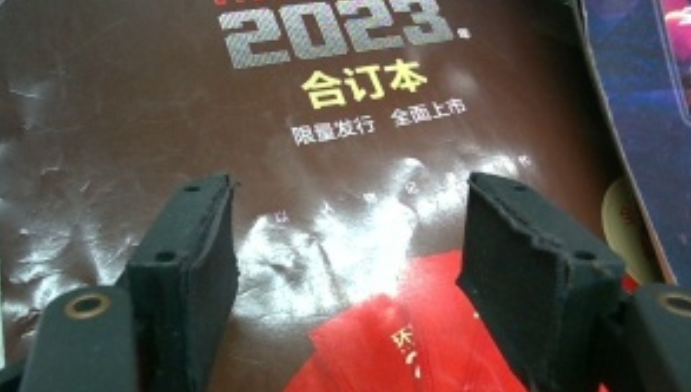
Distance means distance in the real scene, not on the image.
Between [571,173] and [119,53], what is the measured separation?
0.462 ft

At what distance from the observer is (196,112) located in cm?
14.1

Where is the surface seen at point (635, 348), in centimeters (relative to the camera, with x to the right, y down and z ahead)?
(3.6, 1.9, 6.6)

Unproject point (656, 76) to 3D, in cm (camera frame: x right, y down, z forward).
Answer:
(9.4, -3.6, 16.0)

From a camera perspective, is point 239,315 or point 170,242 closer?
point 170,242

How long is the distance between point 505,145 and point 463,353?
0.067 metres

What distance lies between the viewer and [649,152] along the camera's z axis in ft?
0.520

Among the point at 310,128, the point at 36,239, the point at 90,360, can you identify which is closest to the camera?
the point at 90,360

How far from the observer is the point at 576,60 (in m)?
0.187

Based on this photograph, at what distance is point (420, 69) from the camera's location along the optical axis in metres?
0.168

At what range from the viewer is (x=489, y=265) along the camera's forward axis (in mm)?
94

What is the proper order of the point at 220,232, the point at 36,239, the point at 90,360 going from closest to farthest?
the point at 90,360, the point at 220,232, the point at 36,239

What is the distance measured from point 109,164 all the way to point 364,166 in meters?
0.069

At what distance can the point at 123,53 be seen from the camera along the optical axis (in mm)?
142

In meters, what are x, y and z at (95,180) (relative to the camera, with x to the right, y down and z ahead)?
(-0.063, -0.004, 0.125)

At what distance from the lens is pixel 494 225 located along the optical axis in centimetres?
9.1

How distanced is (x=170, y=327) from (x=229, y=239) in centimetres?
2.6

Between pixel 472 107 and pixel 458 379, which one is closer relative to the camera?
pixel 458 379

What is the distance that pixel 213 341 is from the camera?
0.271ft

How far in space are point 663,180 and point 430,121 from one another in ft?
0.227

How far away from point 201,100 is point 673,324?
4.73 inches

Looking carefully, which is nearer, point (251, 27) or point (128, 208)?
point (128, 208)

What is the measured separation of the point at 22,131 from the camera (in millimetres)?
123
